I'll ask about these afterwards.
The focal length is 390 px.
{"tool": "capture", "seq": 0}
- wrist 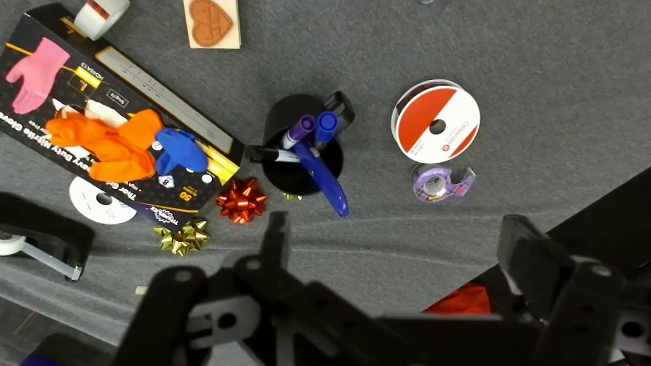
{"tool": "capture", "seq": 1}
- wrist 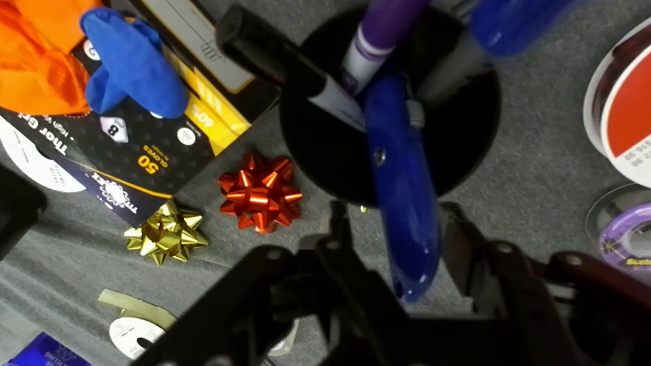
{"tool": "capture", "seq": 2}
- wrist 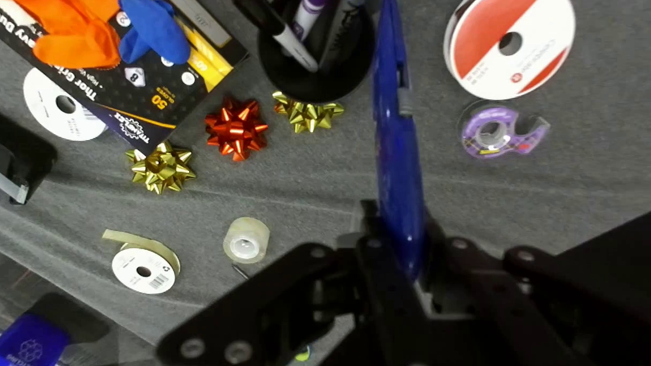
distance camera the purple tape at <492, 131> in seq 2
0.394 m
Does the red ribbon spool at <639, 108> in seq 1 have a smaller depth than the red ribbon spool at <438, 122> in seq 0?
yep
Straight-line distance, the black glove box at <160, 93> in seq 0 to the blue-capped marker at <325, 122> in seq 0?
0.222 m
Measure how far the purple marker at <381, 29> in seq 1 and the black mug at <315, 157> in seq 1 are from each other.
0.070 m
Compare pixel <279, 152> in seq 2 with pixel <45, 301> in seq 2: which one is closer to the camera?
pixel <279, 152> in seq 2
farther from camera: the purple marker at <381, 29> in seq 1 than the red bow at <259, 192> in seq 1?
nope
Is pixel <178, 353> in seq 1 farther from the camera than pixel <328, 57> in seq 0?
nope
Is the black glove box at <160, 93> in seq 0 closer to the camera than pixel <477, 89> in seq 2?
nope
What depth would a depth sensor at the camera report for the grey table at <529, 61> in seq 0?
0.455 m
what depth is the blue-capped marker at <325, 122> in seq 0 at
0.301 m
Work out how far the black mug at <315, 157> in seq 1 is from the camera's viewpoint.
0.174 m
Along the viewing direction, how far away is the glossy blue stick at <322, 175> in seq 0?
0.394 m
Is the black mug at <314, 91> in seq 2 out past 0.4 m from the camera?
nope
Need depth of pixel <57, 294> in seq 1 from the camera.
0.435 m
